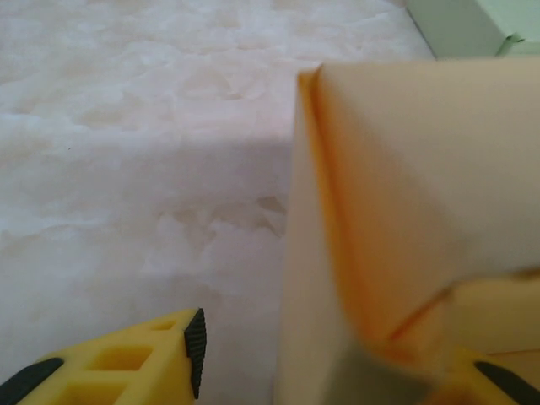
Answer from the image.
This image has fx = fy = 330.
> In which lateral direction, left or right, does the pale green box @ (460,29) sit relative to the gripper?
Right
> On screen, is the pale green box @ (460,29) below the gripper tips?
No
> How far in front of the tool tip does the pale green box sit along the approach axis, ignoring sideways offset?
5.3 inches
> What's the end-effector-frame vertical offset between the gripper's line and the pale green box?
3.1 inches up
